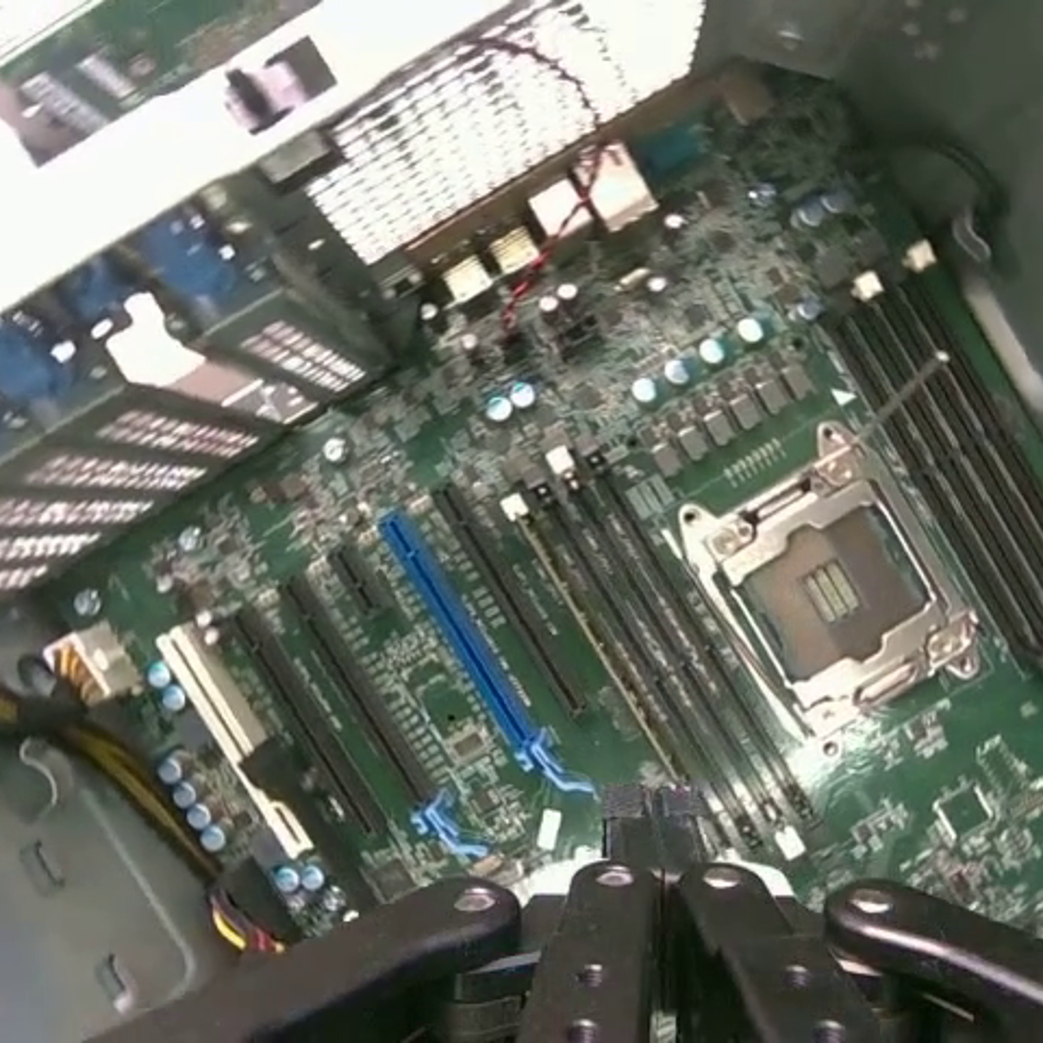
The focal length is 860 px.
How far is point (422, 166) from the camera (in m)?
0.214
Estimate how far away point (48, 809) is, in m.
0.248
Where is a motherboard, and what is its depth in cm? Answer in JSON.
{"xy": [700, 509], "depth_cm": 29.4}
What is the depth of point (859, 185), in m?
0.294
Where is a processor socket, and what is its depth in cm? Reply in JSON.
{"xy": [826, 574], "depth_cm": 29.6}
